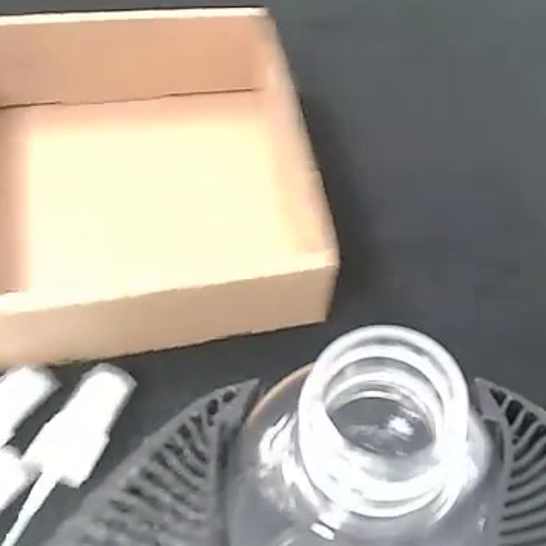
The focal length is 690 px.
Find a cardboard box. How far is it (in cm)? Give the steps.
Location: (109, 189)
Endpoints: (84, 15), (128, 352)
Span in the image = sqrt((128 - 84)**2 + (352 - 15)**2) = 340 px
Physical span ~ 14.8 cm
Depth = focal length * physical span / span in the image = 690 * 14.8 / 340 = 30.0 cm
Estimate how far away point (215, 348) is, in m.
0.294
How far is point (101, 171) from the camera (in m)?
0.323
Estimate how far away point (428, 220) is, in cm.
33.3
